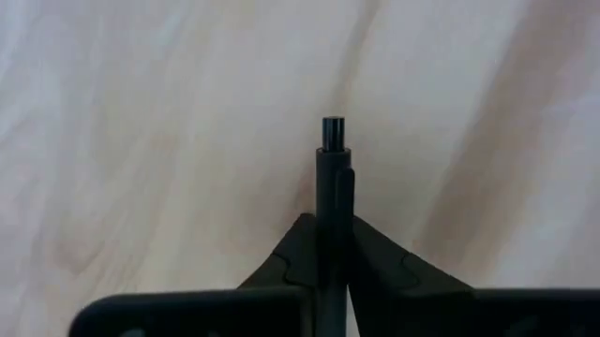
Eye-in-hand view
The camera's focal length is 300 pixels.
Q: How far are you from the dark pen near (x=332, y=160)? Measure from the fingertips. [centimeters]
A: around 3.3 cm
